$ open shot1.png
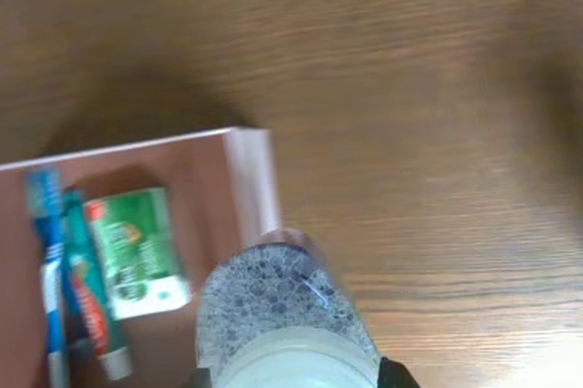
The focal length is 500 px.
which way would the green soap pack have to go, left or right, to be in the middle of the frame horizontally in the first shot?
right
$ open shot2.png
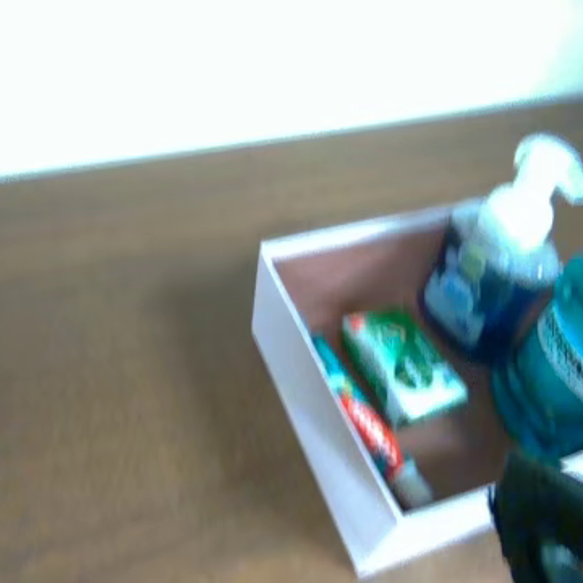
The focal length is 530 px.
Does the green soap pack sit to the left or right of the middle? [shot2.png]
right
